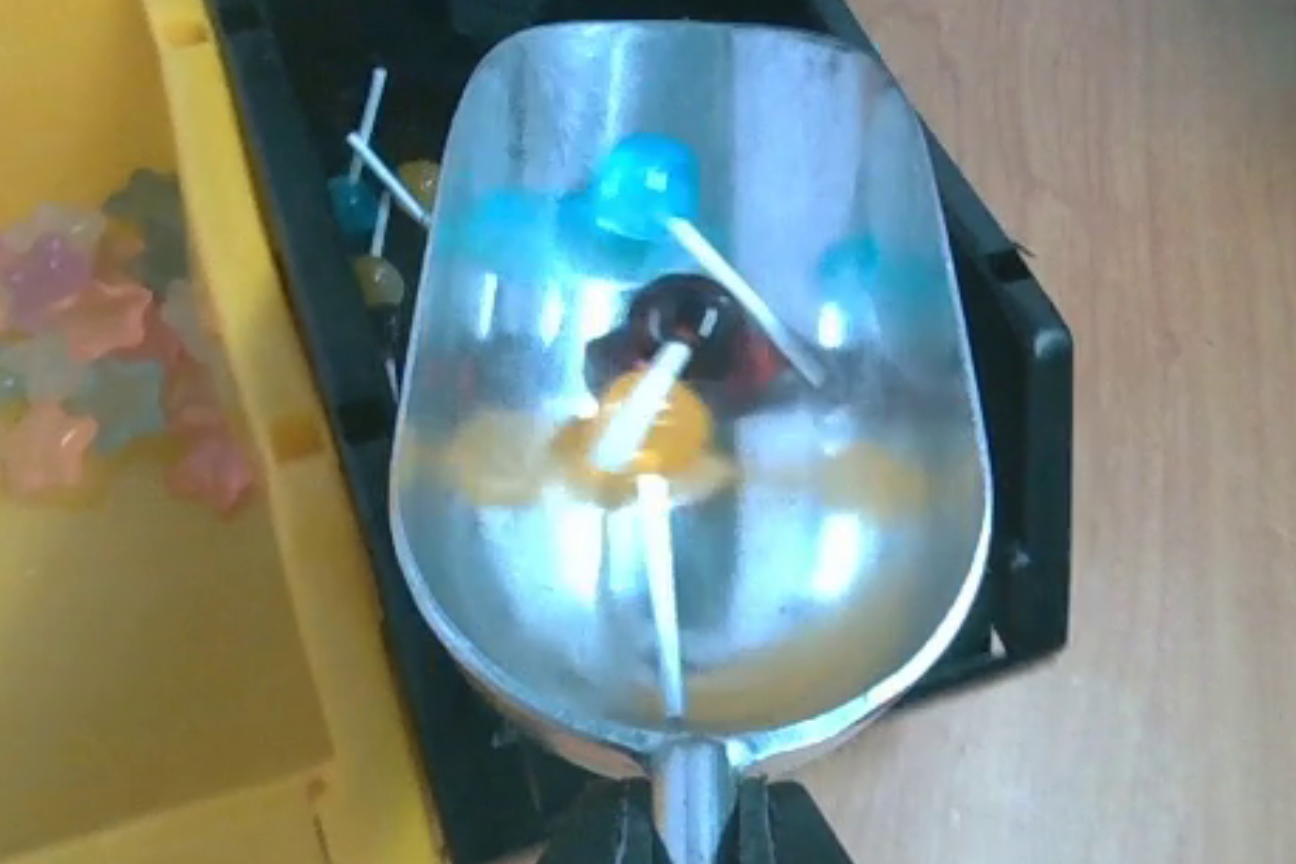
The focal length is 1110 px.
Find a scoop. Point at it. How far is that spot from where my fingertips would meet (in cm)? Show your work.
Where the fingertips would meet: at (697, 853), depth ~ 9.5 cm
Scoop: at (690, 616), depth ~ 11.3 cm
Forward = object depth - fingertip depth = 11.3 - 9.5 = 1.8 cm
Right of the fingertips ~ -0.1 cm
Down from the fingertips ~ -1.8 cm
Straight-line distance = sqrt(forward**2 + right**2 + down**2) = sqrt(1.8**2 + (-0.1)**2 + (-1.8)**2) = 2.5 cm
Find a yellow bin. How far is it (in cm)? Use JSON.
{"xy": [108, 766], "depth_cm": 21.0}
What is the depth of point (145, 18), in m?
0.211
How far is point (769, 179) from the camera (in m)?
0.135
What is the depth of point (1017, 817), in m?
0.237
